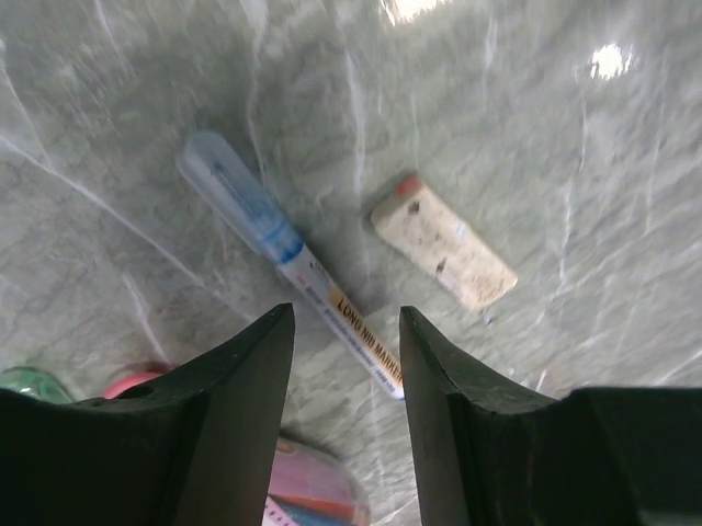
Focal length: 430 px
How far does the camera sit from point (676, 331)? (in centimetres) 19.7 centimetres
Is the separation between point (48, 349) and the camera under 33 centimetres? yes
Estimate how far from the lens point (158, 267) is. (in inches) 5.5 inches
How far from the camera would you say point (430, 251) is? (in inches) 5.3 inches
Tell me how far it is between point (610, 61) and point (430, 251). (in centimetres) 7.2 centimetres
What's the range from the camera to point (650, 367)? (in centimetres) 21.4 centimetres
